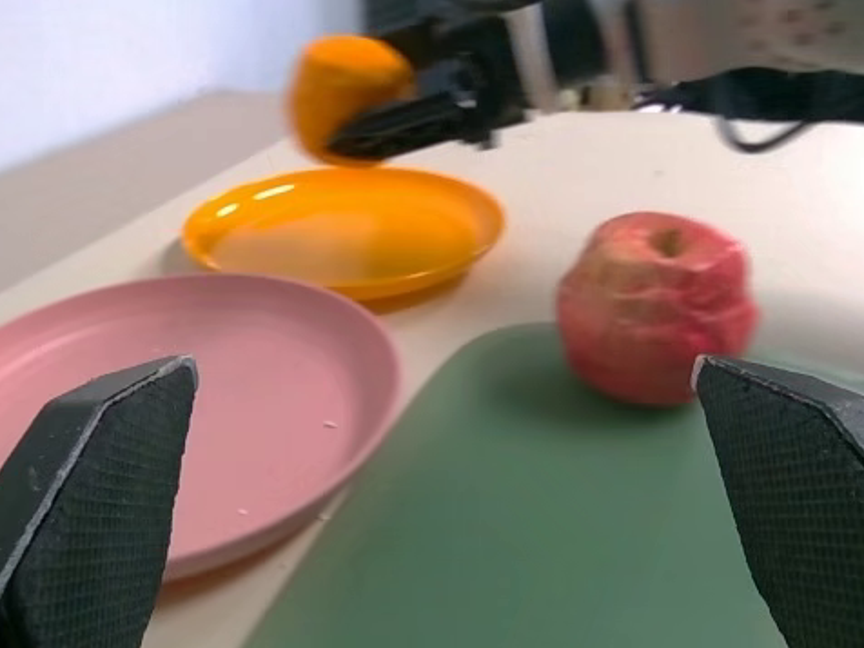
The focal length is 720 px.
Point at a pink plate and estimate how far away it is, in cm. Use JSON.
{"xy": [298, 365], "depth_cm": 31.8}
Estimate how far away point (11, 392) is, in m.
0.30
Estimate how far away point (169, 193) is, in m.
0.55
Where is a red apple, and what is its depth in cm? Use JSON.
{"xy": [654, 296], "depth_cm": 26.0}
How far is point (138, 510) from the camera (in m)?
0.08
